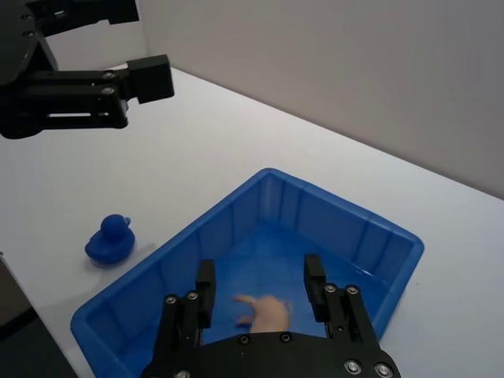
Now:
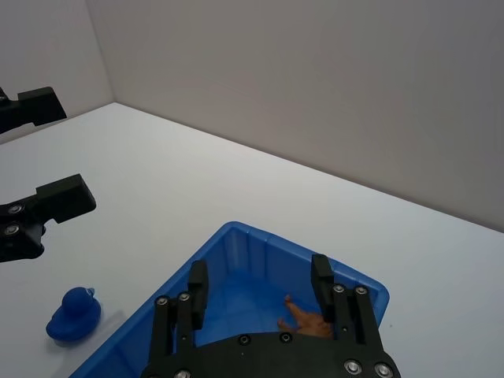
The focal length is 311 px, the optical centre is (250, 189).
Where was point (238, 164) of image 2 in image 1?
[269, 124]
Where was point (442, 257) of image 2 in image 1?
[472, 228]
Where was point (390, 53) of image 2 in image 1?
[447, 14]
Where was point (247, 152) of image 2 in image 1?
[279, 114]
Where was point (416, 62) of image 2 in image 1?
[473, 24]
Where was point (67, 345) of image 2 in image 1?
[103, 266]
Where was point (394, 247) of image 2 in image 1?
[424, 214]
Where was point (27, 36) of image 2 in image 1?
out of view
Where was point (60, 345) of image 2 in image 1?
[96, 265]
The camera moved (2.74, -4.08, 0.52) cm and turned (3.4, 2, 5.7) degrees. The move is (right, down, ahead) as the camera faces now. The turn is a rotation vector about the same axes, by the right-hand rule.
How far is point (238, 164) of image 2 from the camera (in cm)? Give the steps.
In image 1: (269, 124)
Lens distortion: small
With the camera's turn undone = (269, 124) rotated by (-3.4, -2, -5.7) degrees = (252, 142)
Parallax in y = 142 - 164 = -22 px
Pixels from centre = 142 - 189 = -47 px
Depth = (focal length · move down - pixels from centre · move ahead) / parallax = (311 · (-4.08) - (-47) · 0.52) / (-22) = (-1268.88 - (-24.44)) / (-22) = -1244.44 / (-22) = 56.6 cm
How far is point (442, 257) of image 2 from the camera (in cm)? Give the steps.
In image 1: (472, 228)
Lens distortion: small
With the camera's turn undone = (472, 228) rotated by (-3.4, -2, -5.7) degrees = (461, 224)
Parallax in y = 224 - 257 = -33 px
Pixels from centre = 224 - 189 = 35 px
Depth = (focal length · move down - pixels from centre · move ahead) / parallax = (311 · (-4.08) - 35 · 0.52) / (-33) = (-1268.88 - 18.2) / (-33) = -1287.08 / (-33) = 39.0 cm
